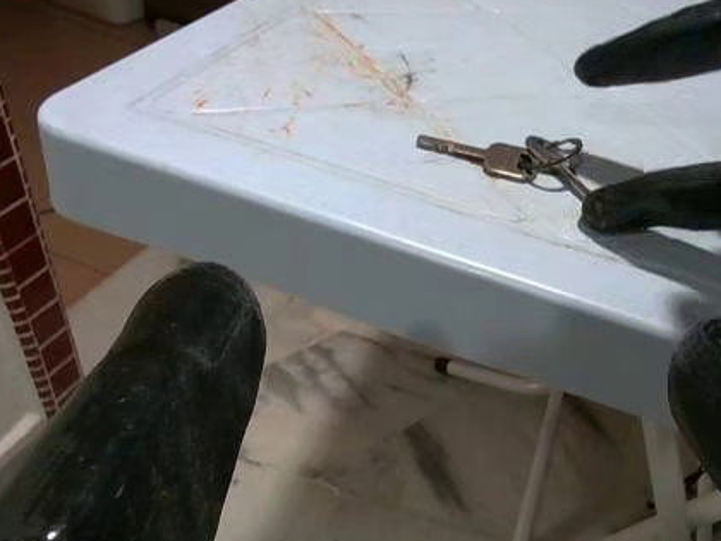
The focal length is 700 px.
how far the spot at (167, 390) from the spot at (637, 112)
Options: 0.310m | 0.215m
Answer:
0.310m
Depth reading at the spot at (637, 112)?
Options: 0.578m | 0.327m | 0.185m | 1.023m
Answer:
0.327m
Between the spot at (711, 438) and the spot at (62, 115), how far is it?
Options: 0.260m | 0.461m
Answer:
0.260m
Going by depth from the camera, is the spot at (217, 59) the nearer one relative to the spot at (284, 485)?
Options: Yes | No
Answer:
Yes
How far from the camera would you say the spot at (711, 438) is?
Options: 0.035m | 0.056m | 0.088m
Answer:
0.088m
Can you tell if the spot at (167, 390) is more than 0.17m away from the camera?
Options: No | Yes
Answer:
No
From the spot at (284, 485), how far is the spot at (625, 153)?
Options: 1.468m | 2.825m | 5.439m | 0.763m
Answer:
0.763m
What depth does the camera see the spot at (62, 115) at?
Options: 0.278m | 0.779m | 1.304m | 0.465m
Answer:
0.278m
